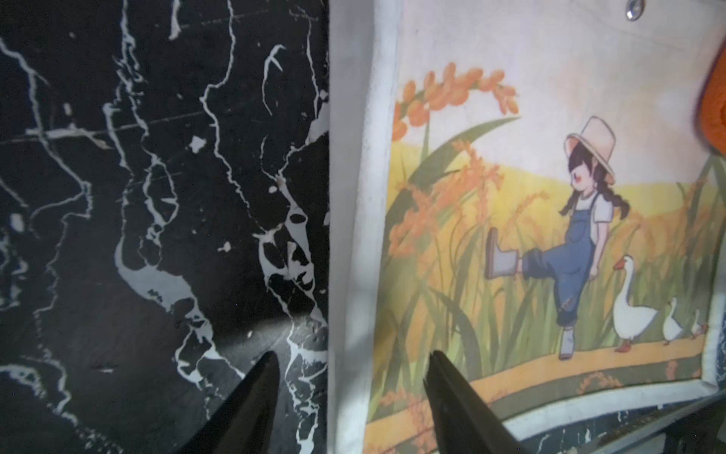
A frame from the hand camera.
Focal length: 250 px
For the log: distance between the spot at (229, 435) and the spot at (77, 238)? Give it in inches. About 3.7 in
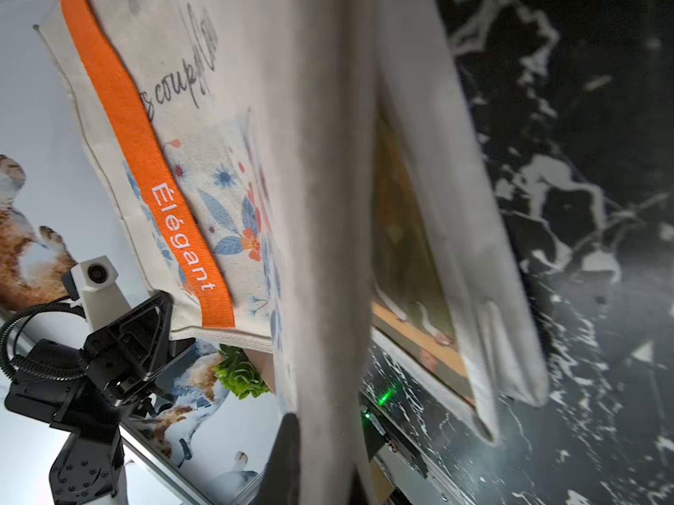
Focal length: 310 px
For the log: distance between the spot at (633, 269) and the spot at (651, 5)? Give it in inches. About 2.4 in
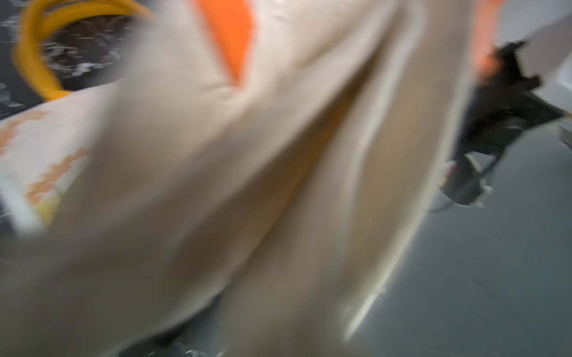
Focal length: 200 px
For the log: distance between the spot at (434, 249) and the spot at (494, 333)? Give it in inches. About 4.5 in
